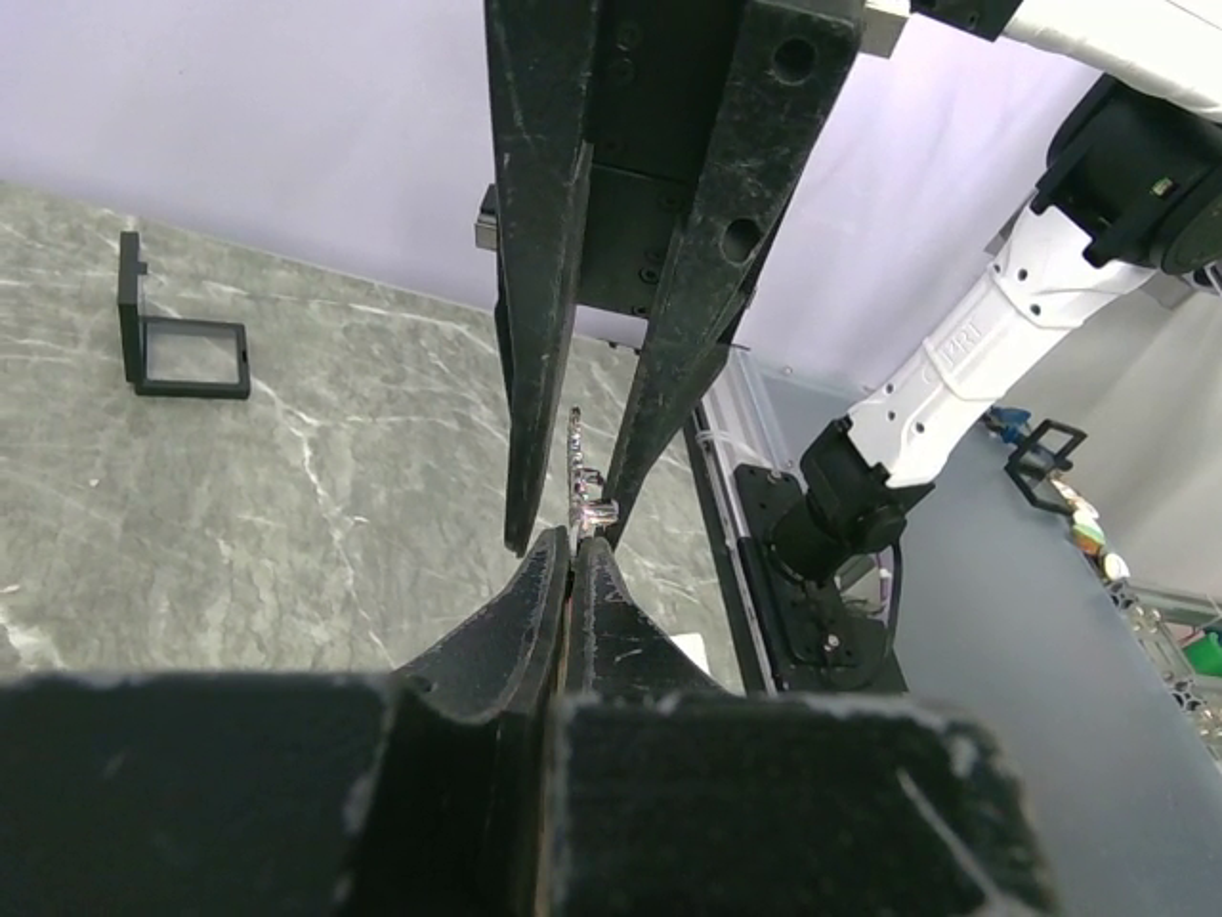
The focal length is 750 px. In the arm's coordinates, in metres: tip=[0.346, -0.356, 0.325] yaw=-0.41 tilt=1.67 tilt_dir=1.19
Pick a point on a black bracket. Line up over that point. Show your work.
Black bracket: pixel (138, 325)
Going straight down, the gripper lands: below the picture
Offset right in the picture: about -0.211 m
Offset up in the picture: about 0.280 m
Picture right, in the arm's axes = (cos(yaw), sin(yaw)) = (cos(-0.41), sin(-0.41)) = (0.917, -0.399)
Picture up, in the arm's axes = (-sin(yaw), cos(yaw)) = (0.399, 0.917)
Move = offset right * picture right + offset up * picture up = -0.211 * (0.917, -0.399) + 0.280 * (0.399, 0.917) = (-0.082, 0.341) m
New position = tip + move = (0.346, -0.356) + (-0.082, 0.341) = (0.264, -0.015) m
Length of the move = sqrt((-0.082)^2 + 0.341^2) = 0.351 m
Lined up to begin with (within 0.02 m)? 0.351 >= 0.02, so no
